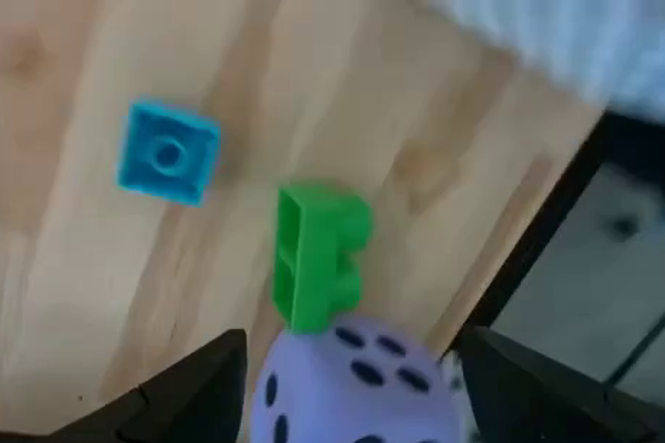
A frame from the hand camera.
1. Which side of the image would the purple die move toward on its way to the teal block at pixel column 170, row 149, the left or the right?
Left
2. The green block at pixel column 316, row 257 doesn't move. Which way, right or left, does the teal block at pixel column 170, row 149 need to travel in the image to reach it?
Right
3. With the green block at pixel column 316, row 257 as the fixed target, is the teal block at pixel column 170, row 149 moved down or up in the image?
Down
4. If the gripper has to avoid the purple die, which way should it move vertically in the image, up or down?
Up
